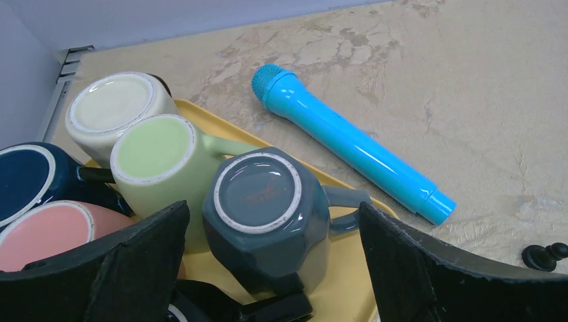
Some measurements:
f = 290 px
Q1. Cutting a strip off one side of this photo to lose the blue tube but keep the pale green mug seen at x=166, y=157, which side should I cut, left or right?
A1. right

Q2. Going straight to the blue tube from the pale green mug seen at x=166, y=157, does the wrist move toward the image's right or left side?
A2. right

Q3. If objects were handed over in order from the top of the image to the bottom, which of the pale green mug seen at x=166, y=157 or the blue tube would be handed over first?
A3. the blue tube

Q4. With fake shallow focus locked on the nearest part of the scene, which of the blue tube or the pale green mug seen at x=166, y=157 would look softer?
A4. the blue tube

